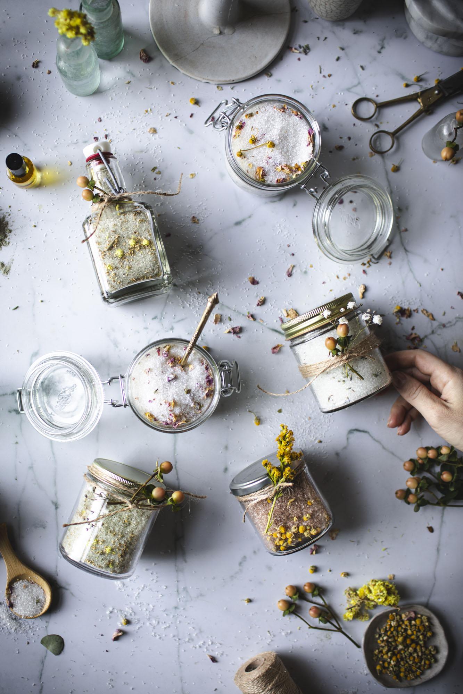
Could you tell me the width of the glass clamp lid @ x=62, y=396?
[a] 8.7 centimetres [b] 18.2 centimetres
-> [a]
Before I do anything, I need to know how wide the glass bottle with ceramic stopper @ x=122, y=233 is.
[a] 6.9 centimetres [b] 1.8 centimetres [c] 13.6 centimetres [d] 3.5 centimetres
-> [a]
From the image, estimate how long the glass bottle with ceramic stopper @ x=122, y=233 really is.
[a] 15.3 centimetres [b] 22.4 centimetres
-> [a]
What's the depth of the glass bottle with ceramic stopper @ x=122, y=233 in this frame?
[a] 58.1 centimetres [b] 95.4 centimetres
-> [a]
